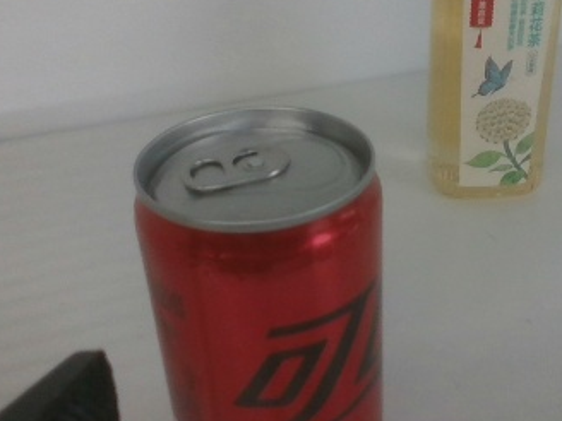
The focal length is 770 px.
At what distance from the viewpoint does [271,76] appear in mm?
556

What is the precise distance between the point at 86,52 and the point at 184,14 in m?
0.068

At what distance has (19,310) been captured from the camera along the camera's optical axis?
14.64 inches

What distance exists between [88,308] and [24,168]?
0.535ft

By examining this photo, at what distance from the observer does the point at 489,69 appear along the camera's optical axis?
37.9 centimetres

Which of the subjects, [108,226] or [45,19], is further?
[45,19]

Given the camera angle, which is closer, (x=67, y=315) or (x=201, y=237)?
(x=201, y=237)

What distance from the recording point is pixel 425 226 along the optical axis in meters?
0.408

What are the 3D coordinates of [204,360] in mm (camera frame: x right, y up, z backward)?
(-17, -33, -175)

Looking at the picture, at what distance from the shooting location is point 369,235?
18.0cm

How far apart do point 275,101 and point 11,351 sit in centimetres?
27.8

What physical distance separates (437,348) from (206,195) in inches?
7.38

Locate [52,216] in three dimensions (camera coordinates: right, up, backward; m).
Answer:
(-0.127, -0.003, -0.444)

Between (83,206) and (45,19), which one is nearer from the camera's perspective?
(83,206)

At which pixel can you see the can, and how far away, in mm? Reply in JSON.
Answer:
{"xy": [266, 322], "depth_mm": 166}

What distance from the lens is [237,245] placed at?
157mm

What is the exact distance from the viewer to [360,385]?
18.9cm

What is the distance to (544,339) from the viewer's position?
1.062 feet
